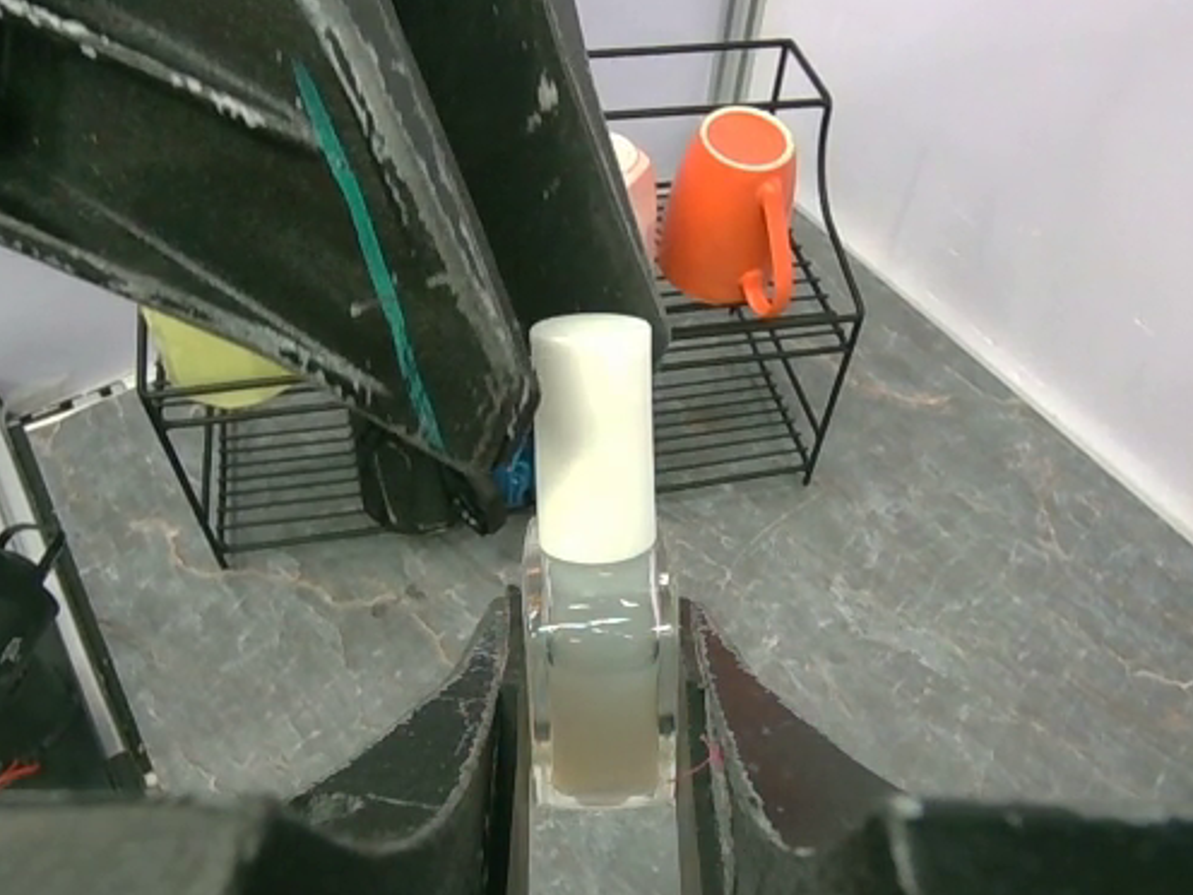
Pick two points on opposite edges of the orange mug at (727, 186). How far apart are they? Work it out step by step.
True span: about 12.1 cm
Endpoints: (725, 303), (729, 106)
Apparent span = sqrt((729 - 725)^2 + (303 - 106)^2) = 197 px
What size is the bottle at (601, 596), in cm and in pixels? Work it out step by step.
True span: about 6.5 cm
Endpoints: (601, 316), (601, 807)
Apparent span = 807 - 316 = 491 px
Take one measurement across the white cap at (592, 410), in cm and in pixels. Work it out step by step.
True span: about 3.2 cm
Endpoints: (590, 313), (596, 564)
Apparent span = sqrt((596 - 590)^2 + (564 - 313)^2) = 251 px
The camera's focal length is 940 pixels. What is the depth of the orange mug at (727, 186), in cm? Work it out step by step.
Distance from the camera = focal length * true span / apparent span = 940 * 12.1 / 197 = 57.7 cm
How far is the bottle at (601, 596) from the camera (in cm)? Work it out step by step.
Distance from the camera = focal length * true span / apparent span = 940 * 6.5 / 491 = 12.4 cm
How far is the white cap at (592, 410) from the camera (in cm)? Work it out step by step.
Distance from the camera = focal length * true span / apparent span = 940 * 3.2 / 251 = 12.0 cm
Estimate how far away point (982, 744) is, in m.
0.60
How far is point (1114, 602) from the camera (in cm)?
67.2
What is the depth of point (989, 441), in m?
0.76
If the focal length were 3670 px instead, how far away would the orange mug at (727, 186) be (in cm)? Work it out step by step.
Distance from the camera = focal length * true span / apparent span = 3670 * 12.1 / 197 = 225.4 cm
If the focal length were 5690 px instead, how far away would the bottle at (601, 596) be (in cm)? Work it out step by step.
Distance from the camera = focal length * true span / apparent span = 5690 * 6.5 / 491 = 75.3 cm
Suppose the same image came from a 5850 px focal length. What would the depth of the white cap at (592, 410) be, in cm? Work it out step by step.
Distance from the camera = focal length * true span / apparent span = 5850 * 3.2 / 251 = 74.6 cm
